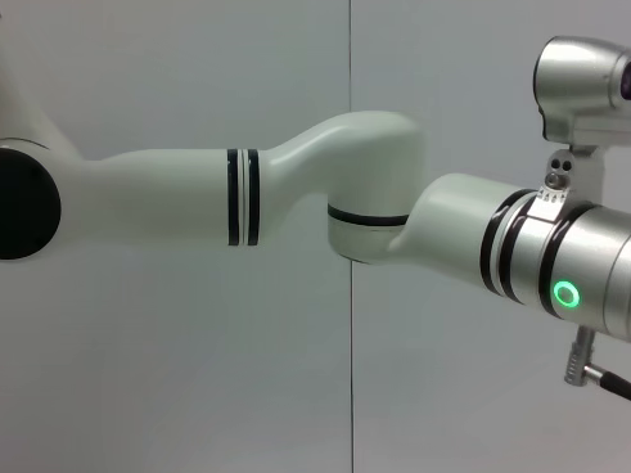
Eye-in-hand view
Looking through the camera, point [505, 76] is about 0.77 m away.
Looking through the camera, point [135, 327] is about 0.78 m away.
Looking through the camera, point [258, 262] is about 0.79 m away.
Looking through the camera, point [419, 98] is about 0.77 m away.
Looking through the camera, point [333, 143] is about 0.47 m away.
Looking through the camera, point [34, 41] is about 0.72 m away.
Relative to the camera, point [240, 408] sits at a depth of 0.79 m.
